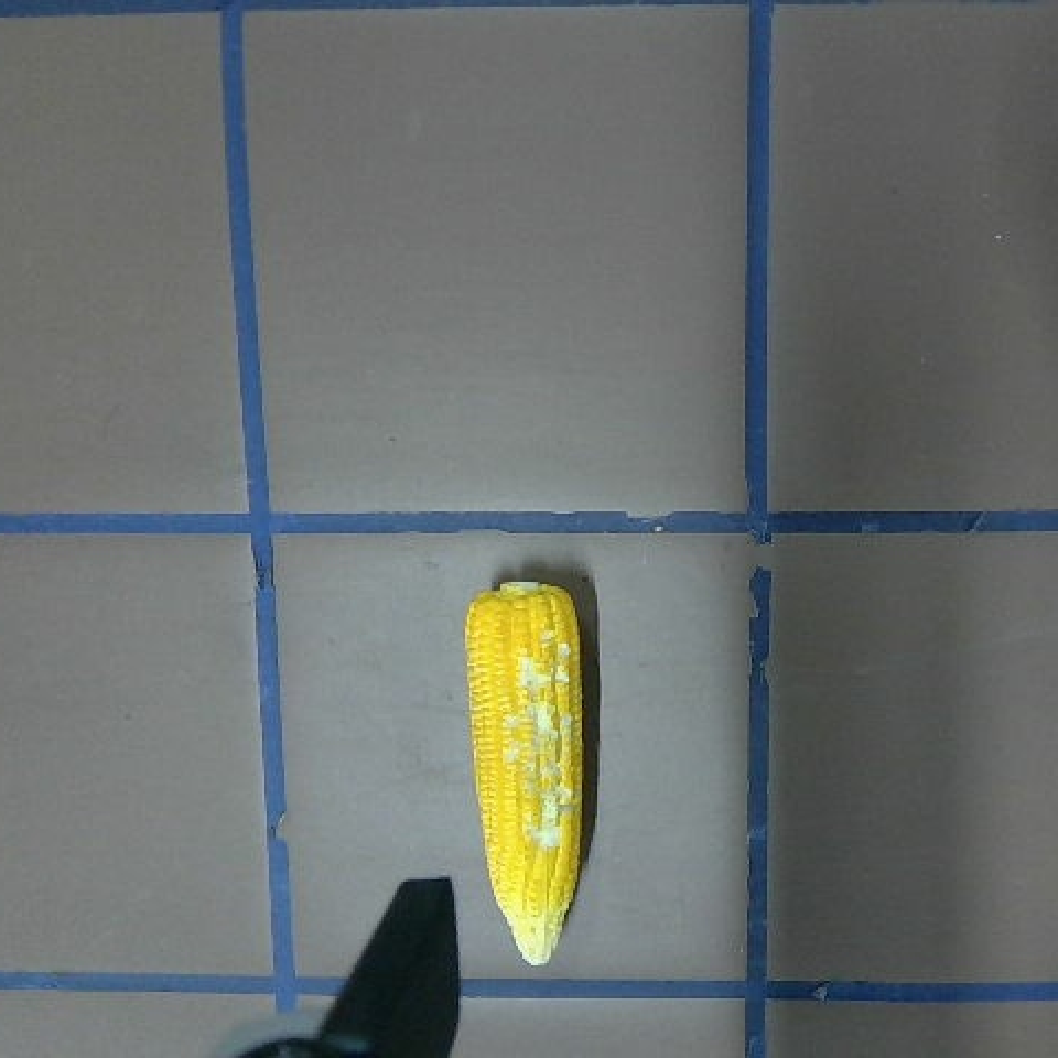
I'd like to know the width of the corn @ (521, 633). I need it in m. 0.048 metres.
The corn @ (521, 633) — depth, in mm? 449 millimetres.
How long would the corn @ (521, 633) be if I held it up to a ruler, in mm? 183 millimetres.
